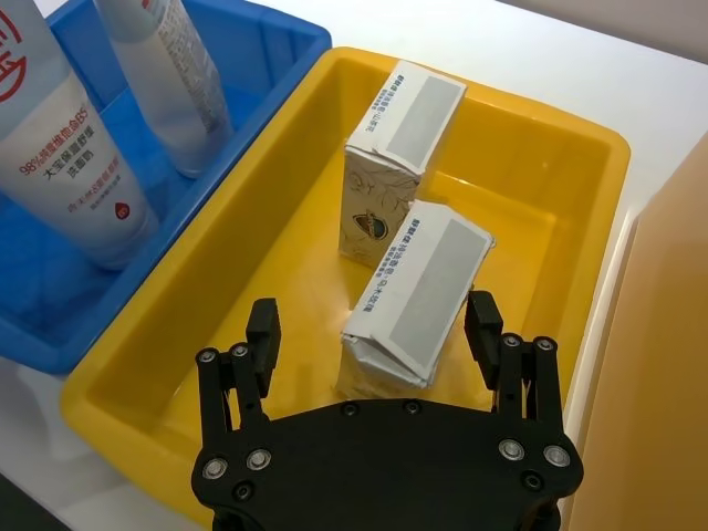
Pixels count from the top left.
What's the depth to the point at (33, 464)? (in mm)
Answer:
222
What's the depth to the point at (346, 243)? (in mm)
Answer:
247
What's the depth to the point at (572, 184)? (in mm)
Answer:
249
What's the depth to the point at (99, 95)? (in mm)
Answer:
318
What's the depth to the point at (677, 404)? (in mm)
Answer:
142
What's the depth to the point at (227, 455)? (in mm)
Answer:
110
